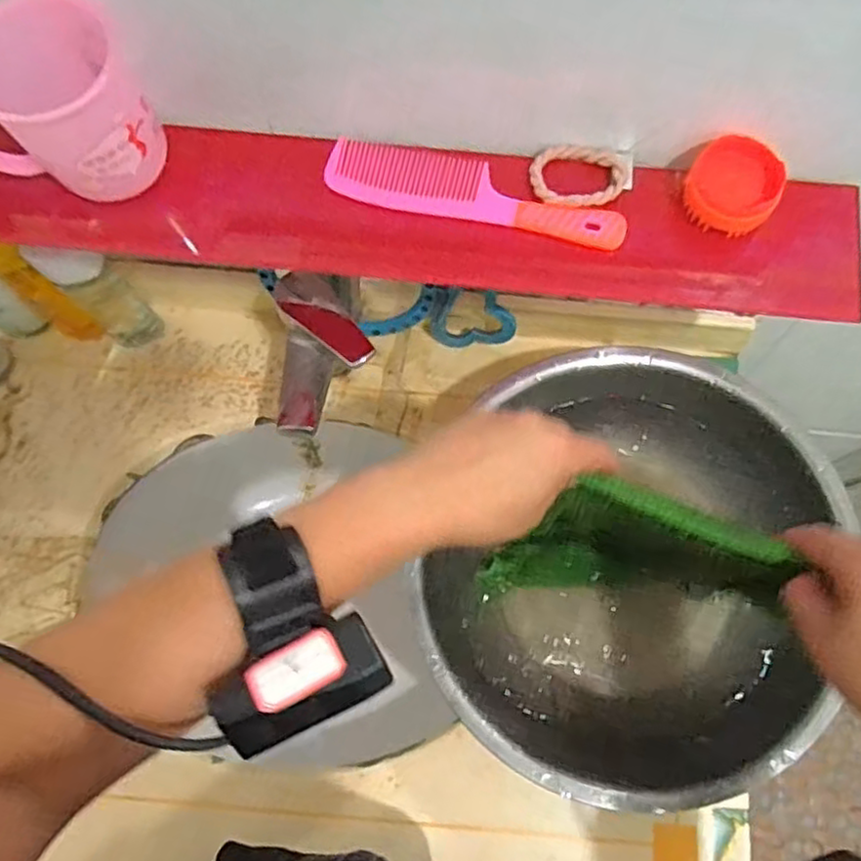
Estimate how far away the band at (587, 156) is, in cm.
44.9
